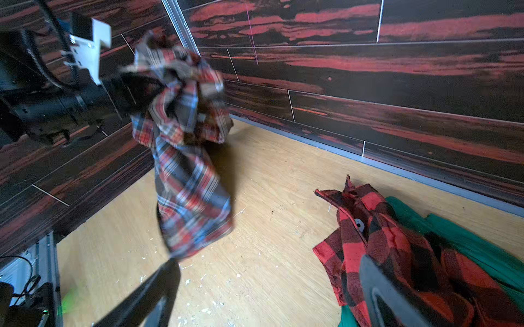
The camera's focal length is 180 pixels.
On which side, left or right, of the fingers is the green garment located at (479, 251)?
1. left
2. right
2
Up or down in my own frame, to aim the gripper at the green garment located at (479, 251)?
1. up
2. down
2
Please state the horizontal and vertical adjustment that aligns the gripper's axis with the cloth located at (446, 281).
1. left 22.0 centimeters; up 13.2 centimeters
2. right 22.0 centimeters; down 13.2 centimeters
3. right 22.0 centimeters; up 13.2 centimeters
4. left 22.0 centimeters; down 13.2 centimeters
2
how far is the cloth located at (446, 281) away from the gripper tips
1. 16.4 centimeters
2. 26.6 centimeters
2
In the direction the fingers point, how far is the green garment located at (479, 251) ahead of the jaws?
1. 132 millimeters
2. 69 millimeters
1
